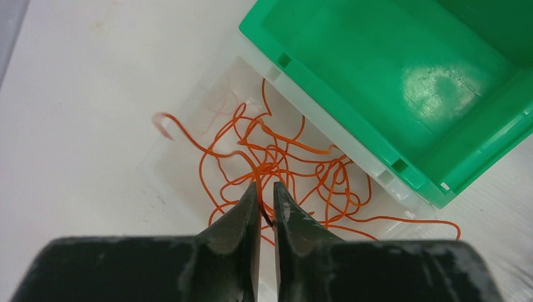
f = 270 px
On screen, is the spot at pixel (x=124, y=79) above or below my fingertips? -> Above.
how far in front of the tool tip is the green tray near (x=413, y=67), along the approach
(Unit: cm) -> 10.2 centimetres.
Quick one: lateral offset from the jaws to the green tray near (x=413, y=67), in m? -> Right: 0.114 metres.
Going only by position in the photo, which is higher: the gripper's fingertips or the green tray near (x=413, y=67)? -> The green tray near (x=413, y=67).
